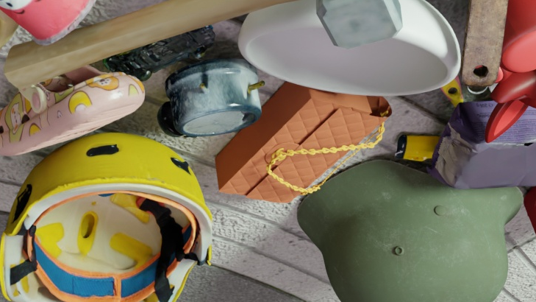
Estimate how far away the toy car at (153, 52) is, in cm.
59.9
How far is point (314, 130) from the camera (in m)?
0.68
